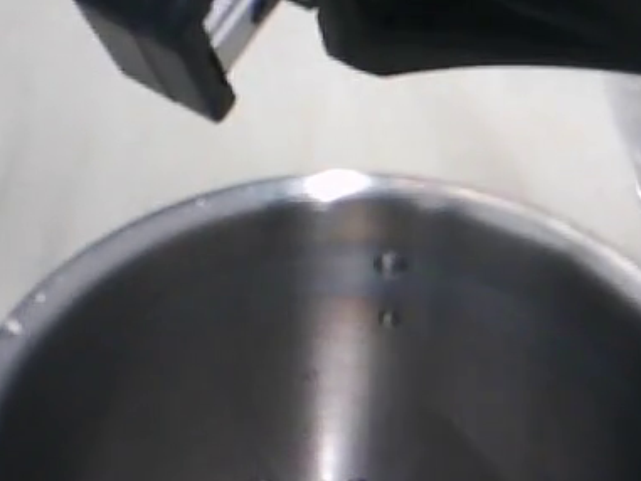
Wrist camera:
Compared to the cup at x=349, y=434, how much farther from the lens is the spot at pixel x=333, y=126, in meters? A rough figure will do. Number only.
0.22
What distance separates the spot at pixel x=559, y=153 from the camera, in meters? A rough figure will do. Number only.
0.32
Tell me the distance from the viewpoint to the spot at pixel x=143, y=182. Answer in meters. A rough figure will do. Number only.
0.31
how far is it the spot at pixel x=143, y=182 to the spot at pixel x=333, y=126
Answer in meters. A rough figure will do. Number only.
0.08
Who is nearer to the camera, the spot at pixel x=52, y=246 or the spot at pixel x=423, y=78?
spot at pixel x=52, y=246
camera to the spot at pixel x=349, y=93 distance pls
Answer in meters. A rough figure will do. Number only.
0.36
how far away is the spot at pixel x=535, y=91 from the camera in this shot
Answer in meters. A rough figure will do. Number only.
0.36
